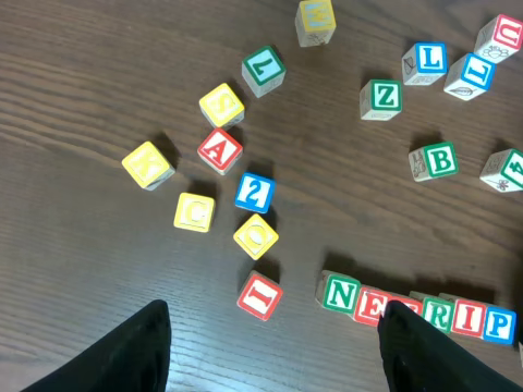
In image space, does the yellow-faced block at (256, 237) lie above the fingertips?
Yes.

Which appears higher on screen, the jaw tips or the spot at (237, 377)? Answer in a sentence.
In the shot, the jaw tips appear higher than the spot at (237, 377).

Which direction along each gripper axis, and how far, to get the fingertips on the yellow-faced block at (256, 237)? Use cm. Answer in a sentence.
It's 1.4 cm to the left, 9.5 cm down and 18.9 cm forward.

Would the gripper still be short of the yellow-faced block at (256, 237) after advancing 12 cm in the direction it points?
yes

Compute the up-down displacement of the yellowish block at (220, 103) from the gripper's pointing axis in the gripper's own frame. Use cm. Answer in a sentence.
That's 0.8 cm up, gripper frame.

